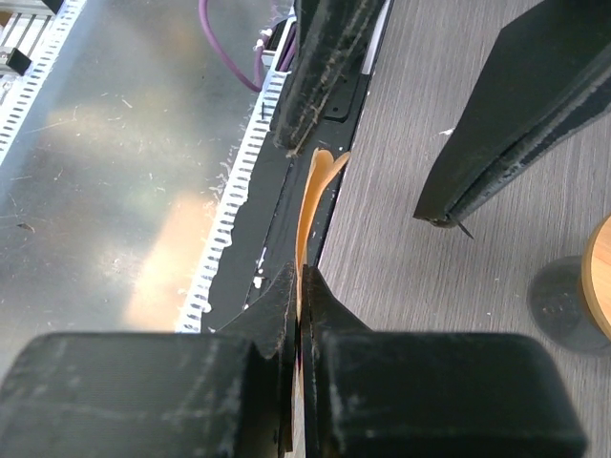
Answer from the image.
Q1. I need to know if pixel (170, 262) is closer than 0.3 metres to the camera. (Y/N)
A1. N.

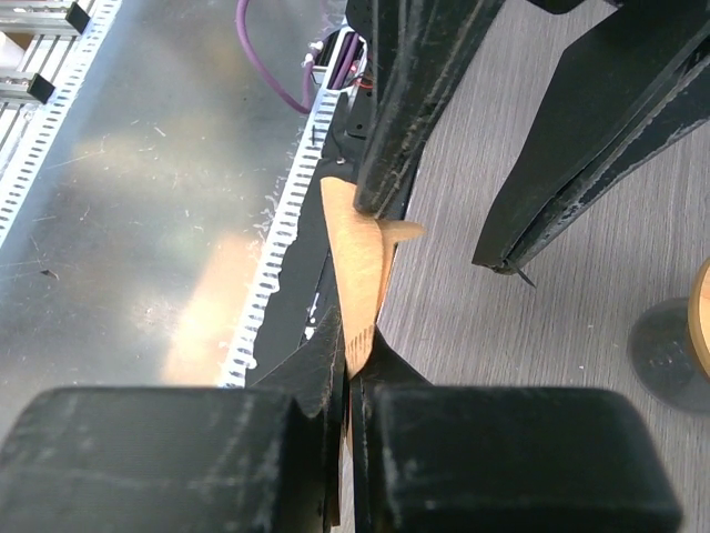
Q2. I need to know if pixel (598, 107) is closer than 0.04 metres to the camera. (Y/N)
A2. N.

